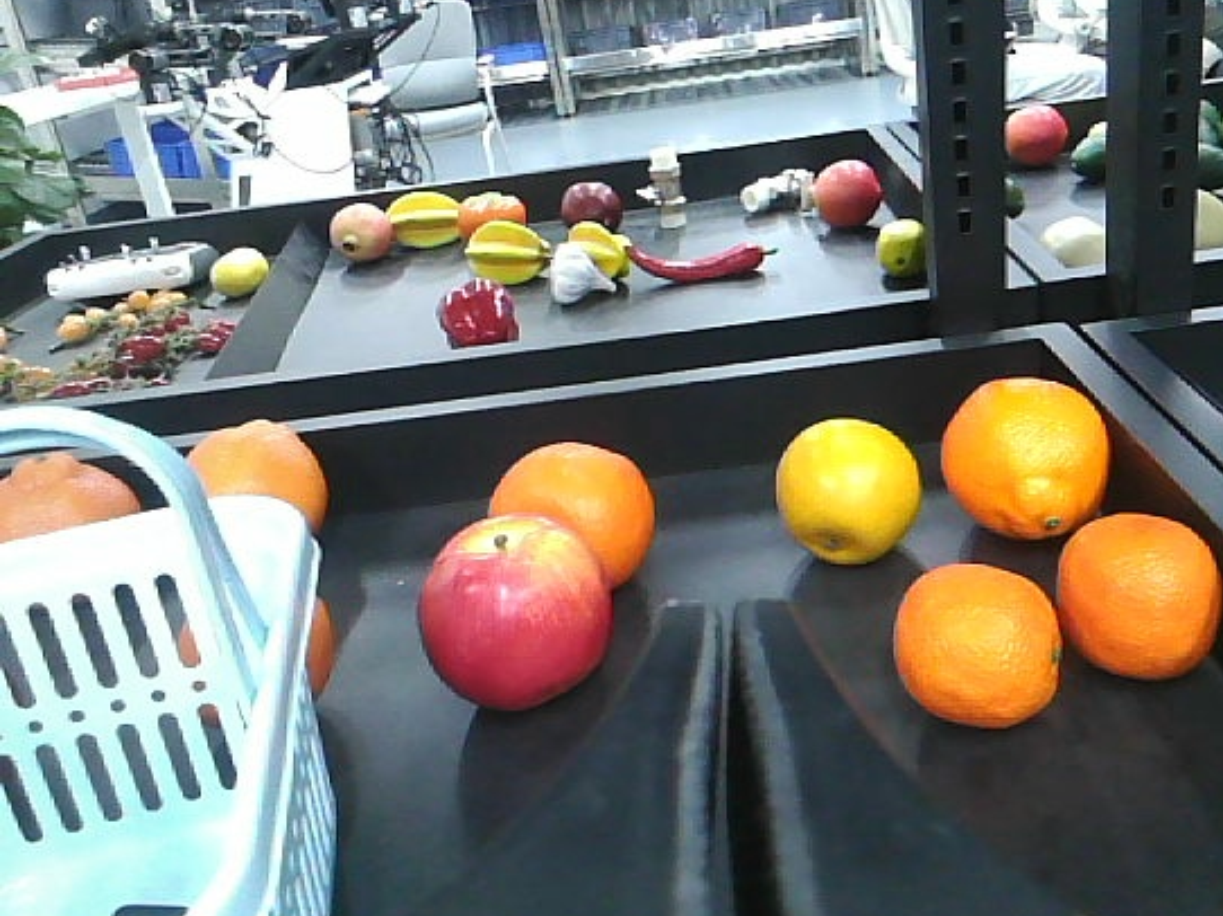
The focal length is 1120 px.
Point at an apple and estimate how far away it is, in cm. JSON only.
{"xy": [513, 610], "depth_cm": 52.9}
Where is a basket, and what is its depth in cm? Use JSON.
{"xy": [168, 835], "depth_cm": 50.4}
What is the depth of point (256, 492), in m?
0.705
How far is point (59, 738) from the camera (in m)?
0.482
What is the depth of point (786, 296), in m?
1.123
